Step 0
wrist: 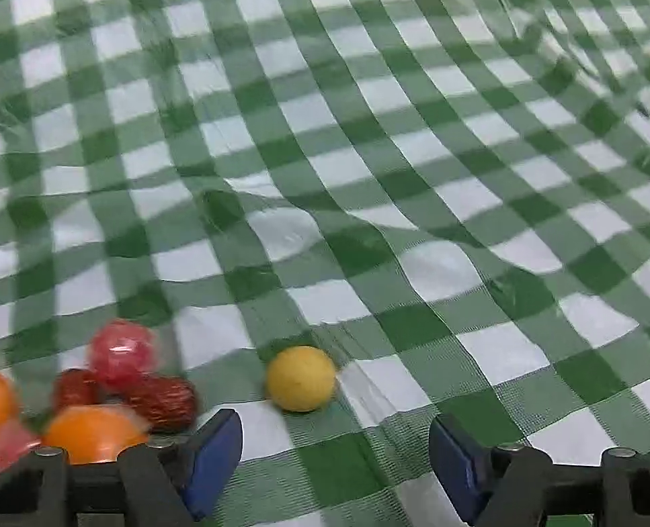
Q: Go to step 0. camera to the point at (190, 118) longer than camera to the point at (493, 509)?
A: yes
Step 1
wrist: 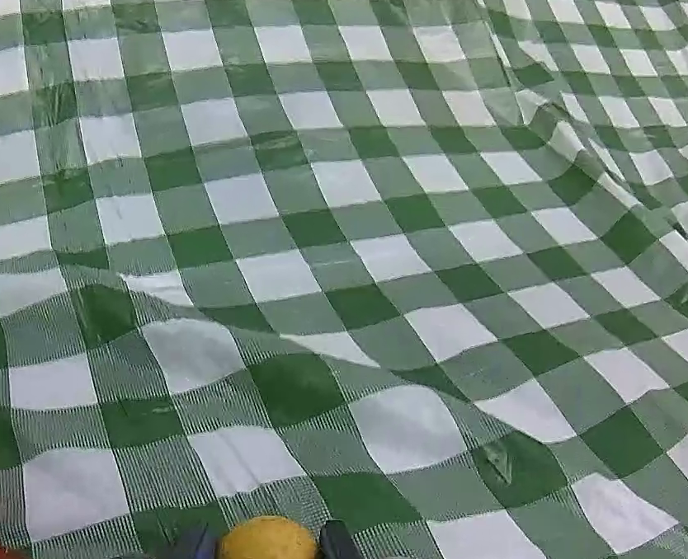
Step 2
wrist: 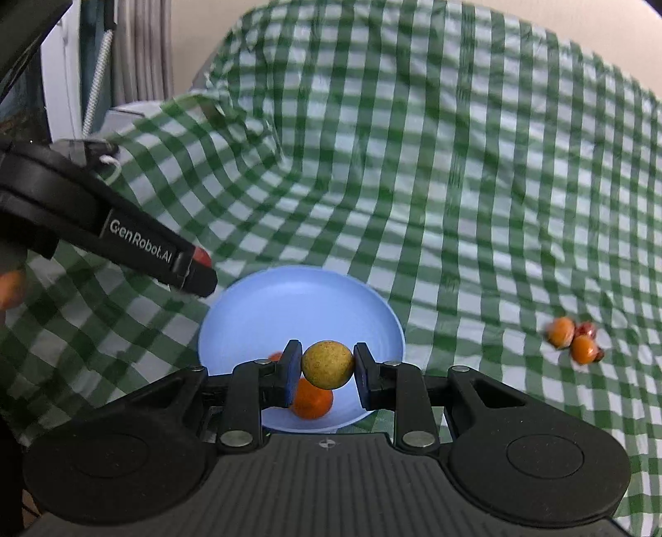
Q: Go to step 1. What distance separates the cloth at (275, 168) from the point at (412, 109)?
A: about 0.116 m
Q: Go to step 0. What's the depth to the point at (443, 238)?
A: about 0.272 m
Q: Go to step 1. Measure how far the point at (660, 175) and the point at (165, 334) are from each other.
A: about 0.421 m
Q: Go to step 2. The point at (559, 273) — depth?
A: about 0.422 m
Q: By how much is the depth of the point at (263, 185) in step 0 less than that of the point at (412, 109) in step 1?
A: 0.089 m
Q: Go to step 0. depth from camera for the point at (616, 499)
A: about 0.066 m
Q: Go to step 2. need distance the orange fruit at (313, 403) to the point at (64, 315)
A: about 0.268 m
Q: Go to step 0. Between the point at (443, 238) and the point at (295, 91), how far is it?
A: about 0.174 m
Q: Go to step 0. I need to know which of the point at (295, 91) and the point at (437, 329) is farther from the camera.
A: the point at (295, 91)
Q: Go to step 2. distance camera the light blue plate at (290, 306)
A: about 0.344 m
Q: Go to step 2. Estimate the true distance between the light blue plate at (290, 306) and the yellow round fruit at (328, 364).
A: about 0.220 m
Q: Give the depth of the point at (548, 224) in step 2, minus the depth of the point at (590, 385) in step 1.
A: 0.215 m
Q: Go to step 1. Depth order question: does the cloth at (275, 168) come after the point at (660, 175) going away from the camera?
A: no
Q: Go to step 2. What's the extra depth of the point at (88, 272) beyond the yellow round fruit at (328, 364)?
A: about 0.128 m
